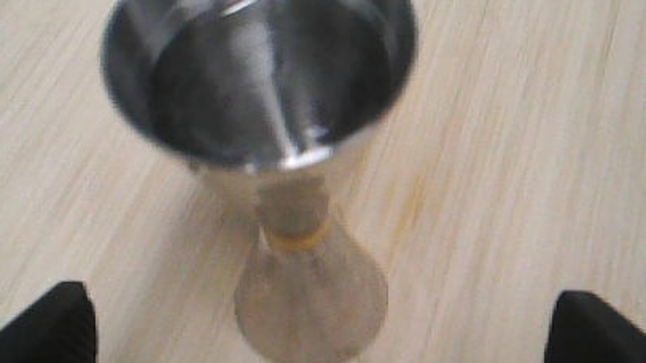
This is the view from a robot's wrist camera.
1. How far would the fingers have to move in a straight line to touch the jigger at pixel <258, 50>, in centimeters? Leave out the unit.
5.7
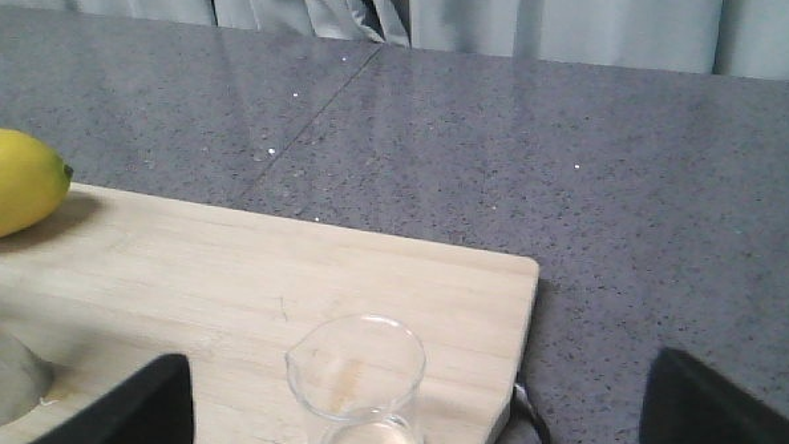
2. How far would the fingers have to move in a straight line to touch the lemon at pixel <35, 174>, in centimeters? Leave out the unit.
34.2
